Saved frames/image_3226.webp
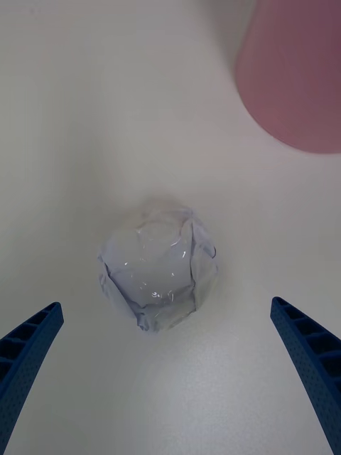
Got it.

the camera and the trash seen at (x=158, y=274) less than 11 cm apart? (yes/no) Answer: no
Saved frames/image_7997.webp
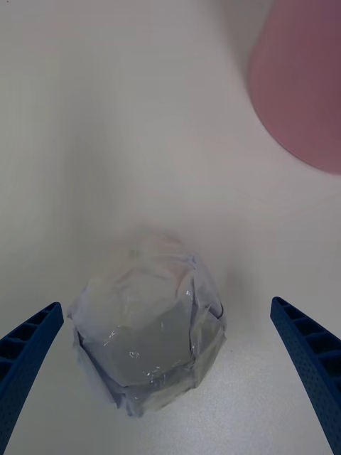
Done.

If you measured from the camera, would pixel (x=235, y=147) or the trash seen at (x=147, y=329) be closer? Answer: The trash seen at (x=147, y=329), by the look of it.
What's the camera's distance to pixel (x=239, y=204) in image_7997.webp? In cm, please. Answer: Estimated at 19.4 cm.
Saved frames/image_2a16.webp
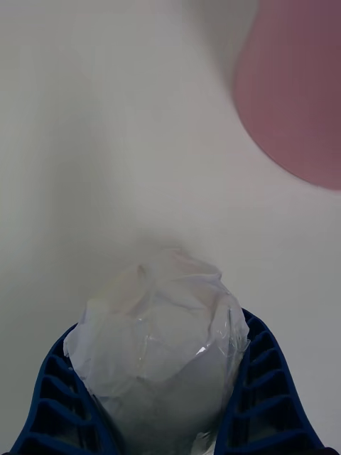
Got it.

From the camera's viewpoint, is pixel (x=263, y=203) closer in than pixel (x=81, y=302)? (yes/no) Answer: no
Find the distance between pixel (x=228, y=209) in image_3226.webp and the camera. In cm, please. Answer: 22.7 cm.
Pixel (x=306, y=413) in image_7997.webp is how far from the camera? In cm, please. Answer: Looks like 16.5 cm.
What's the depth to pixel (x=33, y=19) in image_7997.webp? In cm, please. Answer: About 21.6 cm.
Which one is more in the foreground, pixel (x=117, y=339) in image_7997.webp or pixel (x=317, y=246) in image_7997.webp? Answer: That would be pixel (x=117, y=339) in image_7997.webp.
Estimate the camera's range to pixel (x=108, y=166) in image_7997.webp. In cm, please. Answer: Somewhere near 19.6 cm.
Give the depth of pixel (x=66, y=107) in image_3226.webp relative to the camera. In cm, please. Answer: 24.0 cm, roughly.
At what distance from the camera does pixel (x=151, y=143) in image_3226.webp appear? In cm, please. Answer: I'd estimate 23.7 cm.
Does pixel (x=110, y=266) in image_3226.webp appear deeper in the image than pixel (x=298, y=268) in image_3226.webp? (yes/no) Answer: no
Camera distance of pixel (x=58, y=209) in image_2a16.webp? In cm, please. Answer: Close to 17.3 cm.
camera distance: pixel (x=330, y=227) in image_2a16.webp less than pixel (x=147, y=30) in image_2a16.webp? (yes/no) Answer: yes
